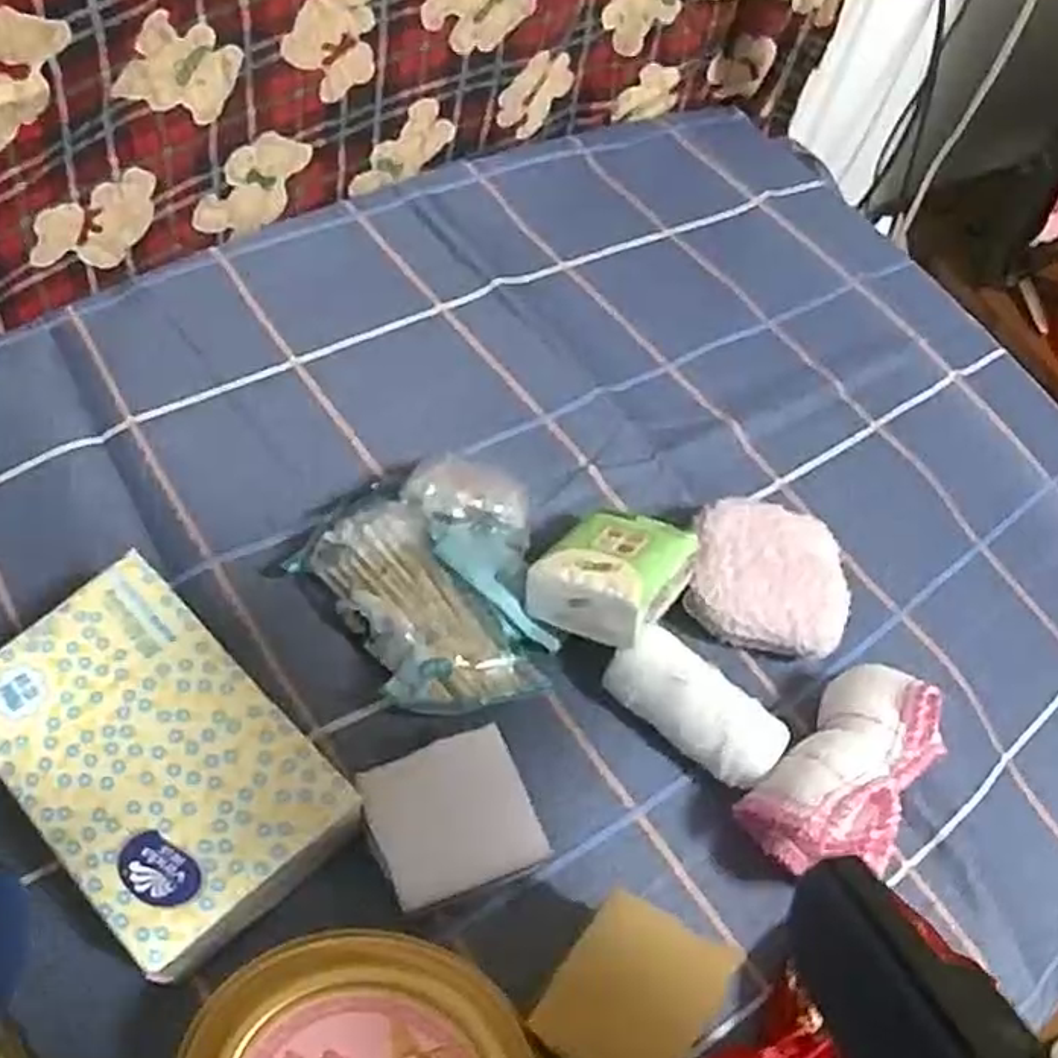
Prompt: If I exchange the positions of the yellow dotted tissue pack and the white sponge block at (452, 820), which way does the yellow dotted tissue pack travel in this photo, left or right?
Response: Right

Prompt: If the image were mirrored left to right before planning, on which side, left or right, would the yellow dotted tissue pack appear?
Response: Right

Prompt: Would a block dropped immediately to the image-left of the white sponge block at (452, 820) crowd the space between the white sponge block at (452, 820) and the yellow sponge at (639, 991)?
Response: No

Prompt: If a waterline drawn on the image rose steadily from its bottom edge, which of the yellow sponge or the yellow dotted tissue pack would it reach first?
Response: The yellow sponge

